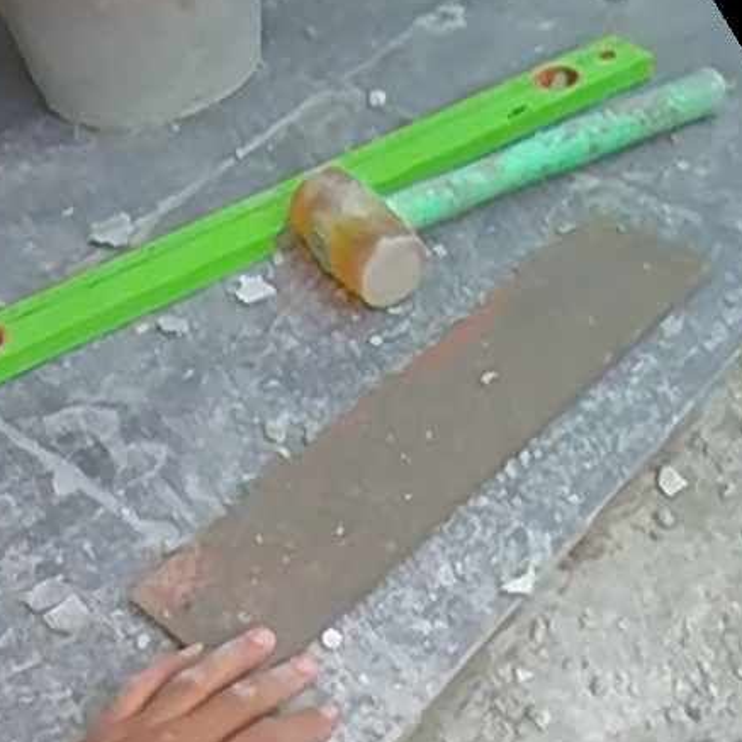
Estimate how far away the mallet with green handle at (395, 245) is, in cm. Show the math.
Edge pixels: (289, 215), (724, 102)
Actual span ≈ 29.9 cm
Apparent span = sqrt((724 - 289)^2 + (215 - 102)^2) = 449 px
Focal length ≈ 1110 px
Depth = focal length * actual span / apparent span = 1110 * 29.9 / 449 = 73.9 cm
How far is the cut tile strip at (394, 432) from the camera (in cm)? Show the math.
Edge pixels: (191, 642), (654, 237)
Actual span ≈ 34.4 cm
Apparent span = sqrt((654 - 191)^2 + (642 - 237)^2) = 615 px
Depth = focal length * actual span / apparent span = 1110 * 34.4 / 615 = 62.1 cm
